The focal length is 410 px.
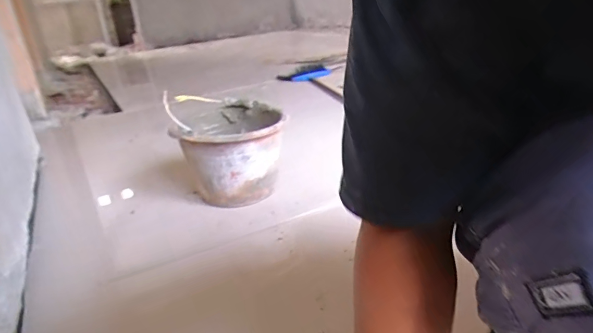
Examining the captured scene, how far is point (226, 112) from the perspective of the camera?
1.084 metres

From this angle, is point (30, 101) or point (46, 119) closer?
point (30, 101)

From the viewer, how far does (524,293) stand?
21.7 centimetres

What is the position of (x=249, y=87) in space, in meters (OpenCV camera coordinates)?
(-0.273, -0.461, 2.400)

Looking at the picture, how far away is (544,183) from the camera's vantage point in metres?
0.198

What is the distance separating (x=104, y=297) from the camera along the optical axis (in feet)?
2.410

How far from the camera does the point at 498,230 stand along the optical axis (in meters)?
0.228

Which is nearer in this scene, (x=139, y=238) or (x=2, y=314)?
(x=2, y=314)

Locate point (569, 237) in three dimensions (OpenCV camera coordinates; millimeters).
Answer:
(120, 31, 182)

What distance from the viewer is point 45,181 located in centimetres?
138.0

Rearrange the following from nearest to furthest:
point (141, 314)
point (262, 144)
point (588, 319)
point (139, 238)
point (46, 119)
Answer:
point (588, 319) → point (141, 314) → point (262, 144) → point (139, 238) → point (46, 119)

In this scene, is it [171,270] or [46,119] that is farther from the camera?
[46,119]

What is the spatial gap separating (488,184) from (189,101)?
0.914 metres

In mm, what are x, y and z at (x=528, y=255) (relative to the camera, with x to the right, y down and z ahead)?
(115, 44, 206)

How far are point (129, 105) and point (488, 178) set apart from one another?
6.429 feet

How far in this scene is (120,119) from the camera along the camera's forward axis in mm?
2012

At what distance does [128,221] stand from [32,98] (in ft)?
4.524

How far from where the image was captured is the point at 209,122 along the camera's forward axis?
1.087 meters

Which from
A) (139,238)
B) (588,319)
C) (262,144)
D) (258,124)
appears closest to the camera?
(588,319)

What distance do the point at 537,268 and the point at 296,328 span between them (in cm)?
46.2

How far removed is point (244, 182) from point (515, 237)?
0.765m

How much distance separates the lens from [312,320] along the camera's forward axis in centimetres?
61.7

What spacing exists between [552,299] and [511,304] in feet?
0.145
